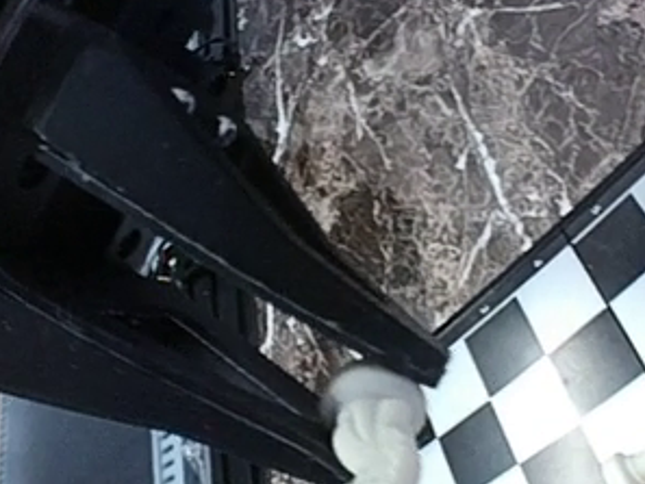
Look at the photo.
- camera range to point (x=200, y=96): 5.7 in
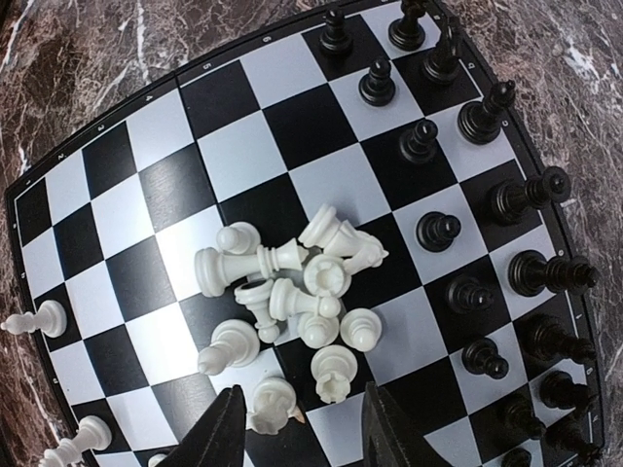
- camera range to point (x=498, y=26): 5.8 in
